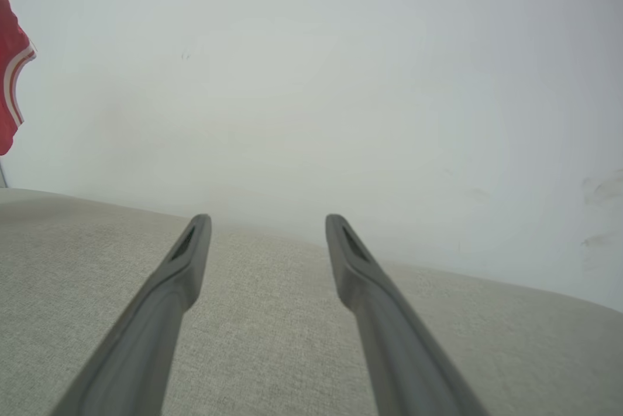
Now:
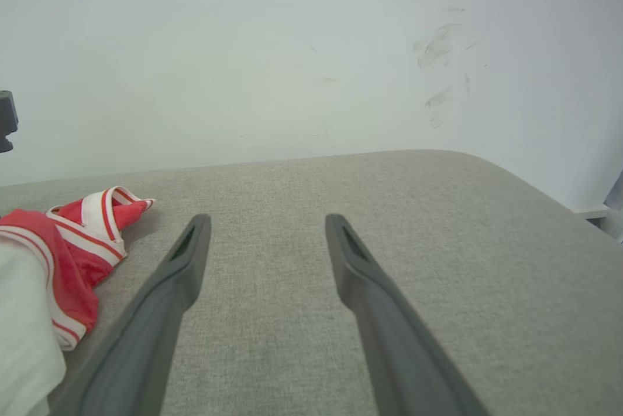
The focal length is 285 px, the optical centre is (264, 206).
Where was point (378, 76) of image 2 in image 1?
[535, 202]
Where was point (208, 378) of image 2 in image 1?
out of view
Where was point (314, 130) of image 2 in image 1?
[446, 235]
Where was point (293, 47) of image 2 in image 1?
[450, 154]
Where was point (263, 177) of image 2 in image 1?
[409, 287]
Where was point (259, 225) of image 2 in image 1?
hidden
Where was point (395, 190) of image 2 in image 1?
[570, 355]
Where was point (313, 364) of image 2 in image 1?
out of view
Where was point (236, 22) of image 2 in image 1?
[398, 121]
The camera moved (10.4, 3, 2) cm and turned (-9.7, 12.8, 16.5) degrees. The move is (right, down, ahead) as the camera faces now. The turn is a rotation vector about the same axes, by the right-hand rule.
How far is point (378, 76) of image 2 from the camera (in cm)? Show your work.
Same point in image 1: (535, 202)
Lens distortion: too large to triangulate
Depth: about 50.5 cm
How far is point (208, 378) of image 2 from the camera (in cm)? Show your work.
Same point in image 1: out of view, so can't triangulate
Depth: about 15.2 cm
